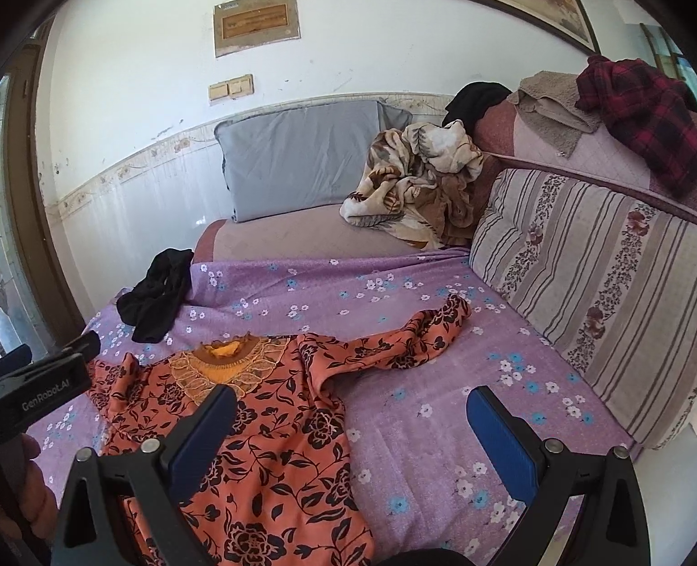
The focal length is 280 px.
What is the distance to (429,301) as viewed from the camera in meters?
0.63

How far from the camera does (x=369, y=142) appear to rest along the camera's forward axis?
0.83 meters

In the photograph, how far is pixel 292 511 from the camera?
22.6cm

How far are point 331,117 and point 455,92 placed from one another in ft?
1.86

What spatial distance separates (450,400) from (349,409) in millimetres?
153

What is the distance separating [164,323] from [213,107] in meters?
0.77

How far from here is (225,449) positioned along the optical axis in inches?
12.03

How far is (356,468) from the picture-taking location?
0.29 meters

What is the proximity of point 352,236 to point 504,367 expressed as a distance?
0.53 metres

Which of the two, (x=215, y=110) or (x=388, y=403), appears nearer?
(x=388, y=403)

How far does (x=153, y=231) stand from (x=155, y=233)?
12 mm

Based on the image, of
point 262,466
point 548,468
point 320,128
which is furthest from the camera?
point 320,128

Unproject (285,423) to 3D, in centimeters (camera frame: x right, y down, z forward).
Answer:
(-9.5, 20.7, 36.4)

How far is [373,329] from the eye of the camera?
56.2 centimetres

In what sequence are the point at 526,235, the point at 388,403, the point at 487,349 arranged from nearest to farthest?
the point at 388,403, the point at 487,349, the point at 526,235

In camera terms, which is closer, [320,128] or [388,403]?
[388,403]

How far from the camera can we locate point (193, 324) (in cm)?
64.8

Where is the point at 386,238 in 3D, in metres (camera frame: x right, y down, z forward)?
(0.108, -0.127, 0.780)

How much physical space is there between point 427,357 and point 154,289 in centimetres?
79.7

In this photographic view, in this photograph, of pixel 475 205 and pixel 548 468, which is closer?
pixel 548 468

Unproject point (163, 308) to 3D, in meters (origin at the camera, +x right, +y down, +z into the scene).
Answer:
(-0.533, 0.065, 0.665)

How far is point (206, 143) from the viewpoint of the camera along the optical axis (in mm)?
828

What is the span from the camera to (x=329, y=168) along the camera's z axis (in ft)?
2.73
